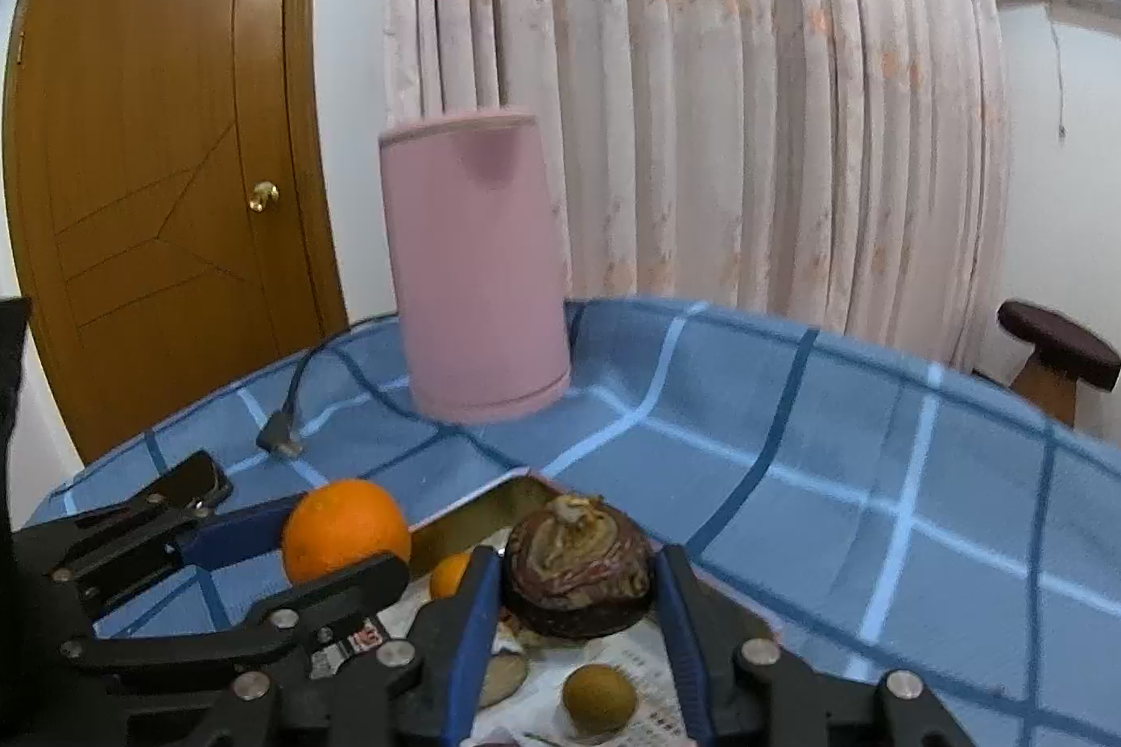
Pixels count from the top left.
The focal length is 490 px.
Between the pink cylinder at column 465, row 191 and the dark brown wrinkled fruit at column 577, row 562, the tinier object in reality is the dark brown wrinkled fruit.
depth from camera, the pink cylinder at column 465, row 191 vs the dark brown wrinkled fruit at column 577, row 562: farther
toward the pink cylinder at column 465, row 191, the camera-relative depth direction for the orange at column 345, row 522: farther
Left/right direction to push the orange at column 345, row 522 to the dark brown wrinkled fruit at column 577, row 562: right.
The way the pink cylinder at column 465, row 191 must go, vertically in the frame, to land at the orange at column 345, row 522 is down.
